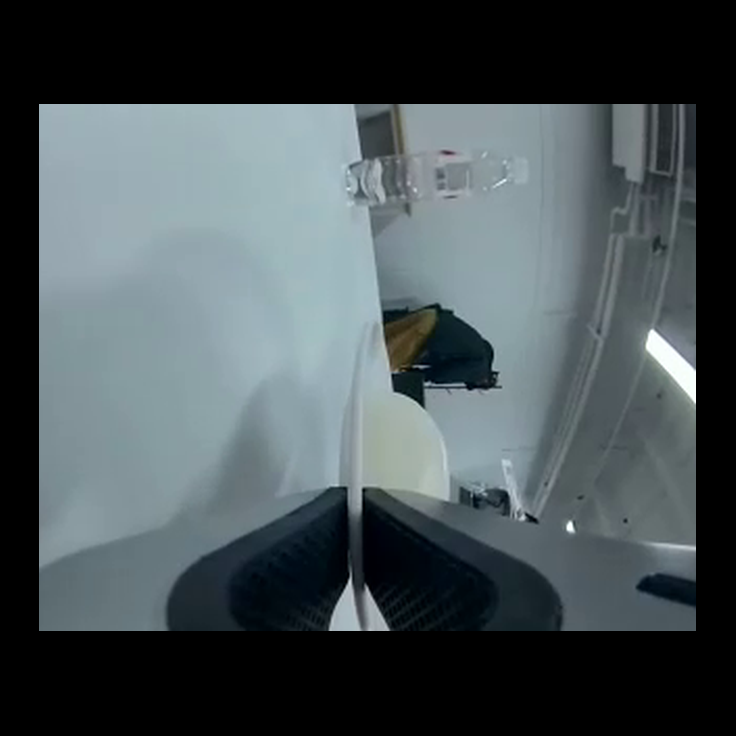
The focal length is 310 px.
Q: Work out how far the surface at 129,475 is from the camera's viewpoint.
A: The camera is 8 centimetres from the surface at 129,475.
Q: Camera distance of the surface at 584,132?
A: Roughly 226 centimetres from the viewpoint.
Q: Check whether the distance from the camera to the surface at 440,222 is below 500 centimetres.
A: yep
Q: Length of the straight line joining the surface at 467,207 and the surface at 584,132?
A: My estimate is 144 centimetres.
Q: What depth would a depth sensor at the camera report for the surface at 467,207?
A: It's 289 centimetres away.
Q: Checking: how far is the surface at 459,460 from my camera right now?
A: Roughly 489 centimetres from the viewpoint.
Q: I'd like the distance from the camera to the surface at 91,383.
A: 7 centimetres, roughly.
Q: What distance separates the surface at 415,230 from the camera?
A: 311 centimetres, roughly.
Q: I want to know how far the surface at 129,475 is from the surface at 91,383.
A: Close to 3 centimetres.
